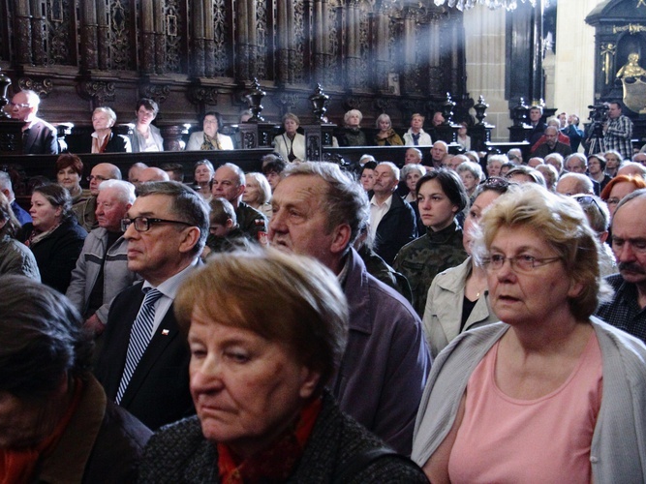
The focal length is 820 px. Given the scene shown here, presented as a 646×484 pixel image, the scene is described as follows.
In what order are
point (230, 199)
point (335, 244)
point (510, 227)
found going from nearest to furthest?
point (510, 227) → point (335, 244) → point (230, 199)

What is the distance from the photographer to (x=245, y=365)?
4.49 feet

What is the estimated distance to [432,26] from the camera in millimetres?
17018

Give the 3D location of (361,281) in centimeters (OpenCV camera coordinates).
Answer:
(12, 12, 257)

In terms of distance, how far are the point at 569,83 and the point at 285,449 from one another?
28.7 meters

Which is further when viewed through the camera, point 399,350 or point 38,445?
point 399,350

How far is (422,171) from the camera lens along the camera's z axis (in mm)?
8235

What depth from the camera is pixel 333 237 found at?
266cm

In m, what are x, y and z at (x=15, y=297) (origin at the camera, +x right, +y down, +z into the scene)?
(-0.60, 0.11, 1.58)

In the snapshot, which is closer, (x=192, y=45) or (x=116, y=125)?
(x=116, y=125)

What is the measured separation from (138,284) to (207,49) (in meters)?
9.73

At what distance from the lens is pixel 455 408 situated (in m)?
2.12

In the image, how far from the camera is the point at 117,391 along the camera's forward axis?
8.92 feet

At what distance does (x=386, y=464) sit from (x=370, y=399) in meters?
1.05

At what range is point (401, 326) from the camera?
249 cm

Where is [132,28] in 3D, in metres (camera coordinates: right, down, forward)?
(-2.65, -2.97, 11.33)

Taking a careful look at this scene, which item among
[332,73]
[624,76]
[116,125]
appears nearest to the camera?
[116,125]

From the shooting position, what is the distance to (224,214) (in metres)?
4.82

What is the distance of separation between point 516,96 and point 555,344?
17.1 metres

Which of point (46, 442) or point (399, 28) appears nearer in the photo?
point (46, 442)

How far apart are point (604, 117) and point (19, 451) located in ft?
49.1

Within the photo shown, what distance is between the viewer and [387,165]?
6868 mm

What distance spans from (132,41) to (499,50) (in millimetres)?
9549
